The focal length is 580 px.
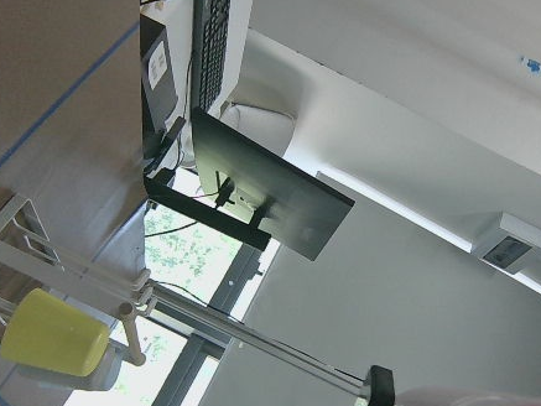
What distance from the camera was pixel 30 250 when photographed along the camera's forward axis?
0.731 m

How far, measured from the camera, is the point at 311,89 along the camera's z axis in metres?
2.457

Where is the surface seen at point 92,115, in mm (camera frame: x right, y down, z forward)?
(-216, -106, 727)

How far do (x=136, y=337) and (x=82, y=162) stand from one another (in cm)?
23.8

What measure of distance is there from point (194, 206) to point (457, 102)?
4.956ft

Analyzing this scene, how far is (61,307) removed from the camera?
59.5cm

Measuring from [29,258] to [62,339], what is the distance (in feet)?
0.328

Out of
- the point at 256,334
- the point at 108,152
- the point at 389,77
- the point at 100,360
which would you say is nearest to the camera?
the point at 100,360

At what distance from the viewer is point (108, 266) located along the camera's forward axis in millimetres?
1064

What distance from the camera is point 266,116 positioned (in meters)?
2.504

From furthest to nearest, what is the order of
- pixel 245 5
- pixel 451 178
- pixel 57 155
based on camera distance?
pixel 451 178 > pixel 245 5 > pixel 57 155

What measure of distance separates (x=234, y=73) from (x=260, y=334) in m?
0.758

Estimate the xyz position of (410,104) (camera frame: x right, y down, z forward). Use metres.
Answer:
(0.562, -0.396, 2.295)

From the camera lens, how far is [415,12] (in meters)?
2.372

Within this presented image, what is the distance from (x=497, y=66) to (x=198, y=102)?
4.903ft

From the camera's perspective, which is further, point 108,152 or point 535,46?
point 535,46

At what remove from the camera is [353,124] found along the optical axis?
8.215 ft

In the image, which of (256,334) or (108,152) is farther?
(256,334)

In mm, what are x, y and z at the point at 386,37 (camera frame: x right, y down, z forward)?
(488, -693, 2415)

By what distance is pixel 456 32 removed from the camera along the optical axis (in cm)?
235.2

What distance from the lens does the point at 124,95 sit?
0.788 metres

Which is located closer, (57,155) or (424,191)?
(57,155)

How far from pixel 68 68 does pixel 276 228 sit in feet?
2.330
